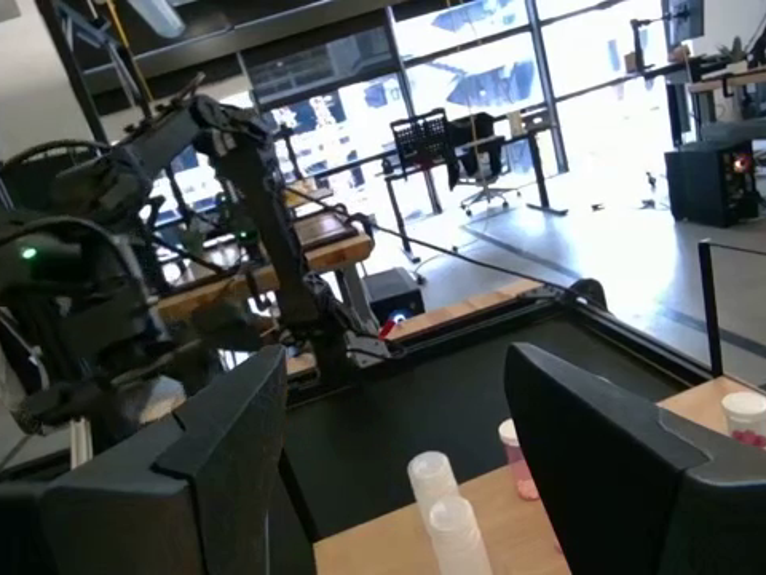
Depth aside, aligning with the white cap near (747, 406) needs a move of 25.4 cm right and 14.4 cm down.
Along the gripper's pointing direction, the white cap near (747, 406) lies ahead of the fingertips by 20.7 cm.
